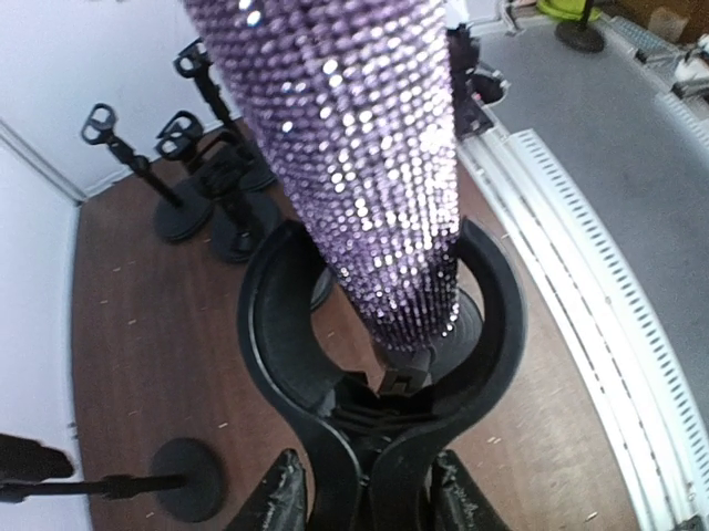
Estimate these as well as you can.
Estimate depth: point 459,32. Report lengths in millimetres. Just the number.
408

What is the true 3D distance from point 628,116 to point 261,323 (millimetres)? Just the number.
686

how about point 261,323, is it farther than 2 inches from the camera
yep

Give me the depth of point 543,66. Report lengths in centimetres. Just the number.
55.9

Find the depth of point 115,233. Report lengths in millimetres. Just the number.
568

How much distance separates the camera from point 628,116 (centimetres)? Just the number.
48.8

